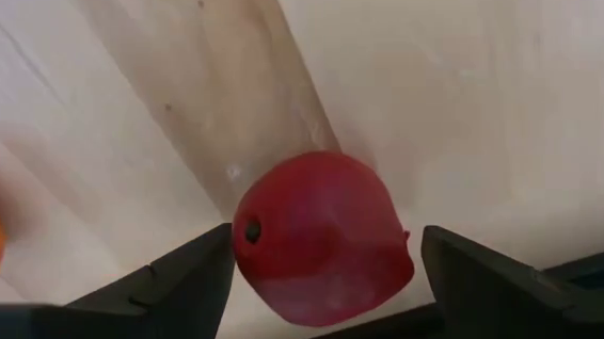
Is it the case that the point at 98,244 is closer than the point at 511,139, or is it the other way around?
the point at 511,139

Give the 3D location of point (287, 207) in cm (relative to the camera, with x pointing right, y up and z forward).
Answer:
(-0.3, -0.9, 8.4)

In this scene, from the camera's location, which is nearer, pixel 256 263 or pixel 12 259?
pixel 256 263

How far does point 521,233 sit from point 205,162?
0.107m

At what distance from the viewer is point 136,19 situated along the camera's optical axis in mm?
86

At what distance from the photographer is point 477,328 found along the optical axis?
77 millimetres

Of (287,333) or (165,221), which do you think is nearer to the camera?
(165,221)

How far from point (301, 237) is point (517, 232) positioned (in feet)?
0.264

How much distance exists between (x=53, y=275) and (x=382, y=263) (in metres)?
0.123

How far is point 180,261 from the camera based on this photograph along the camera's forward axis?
7.6 centimetres

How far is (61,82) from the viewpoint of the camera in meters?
0.093

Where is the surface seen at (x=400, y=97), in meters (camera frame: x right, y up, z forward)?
(0.027, 0.019, 0.094)

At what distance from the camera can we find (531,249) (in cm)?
11.9

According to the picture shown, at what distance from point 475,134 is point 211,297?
8.4cm

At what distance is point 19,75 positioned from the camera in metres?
0.093

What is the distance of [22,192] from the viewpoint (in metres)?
0.111

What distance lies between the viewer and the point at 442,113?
9.6 cm

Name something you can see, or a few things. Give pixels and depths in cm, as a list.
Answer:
- red fruit (322, 238): 8.2 cm
